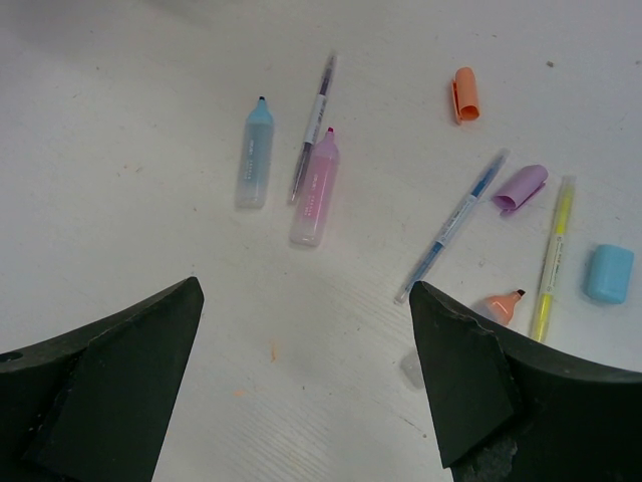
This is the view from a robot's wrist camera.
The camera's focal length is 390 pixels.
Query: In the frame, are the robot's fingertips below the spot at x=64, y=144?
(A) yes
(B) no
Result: (A)
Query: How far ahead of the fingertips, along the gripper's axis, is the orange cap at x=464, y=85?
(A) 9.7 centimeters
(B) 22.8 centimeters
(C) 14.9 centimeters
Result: (B)
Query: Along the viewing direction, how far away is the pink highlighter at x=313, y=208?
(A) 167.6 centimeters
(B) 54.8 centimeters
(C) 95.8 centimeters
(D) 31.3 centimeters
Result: (D)
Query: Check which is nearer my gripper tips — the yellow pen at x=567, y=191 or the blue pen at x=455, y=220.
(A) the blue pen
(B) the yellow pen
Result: (A)
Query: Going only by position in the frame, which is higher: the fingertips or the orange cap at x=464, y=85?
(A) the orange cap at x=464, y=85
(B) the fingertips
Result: (A)
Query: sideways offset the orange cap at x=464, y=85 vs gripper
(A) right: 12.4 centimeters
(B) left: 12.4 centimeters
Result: (A)
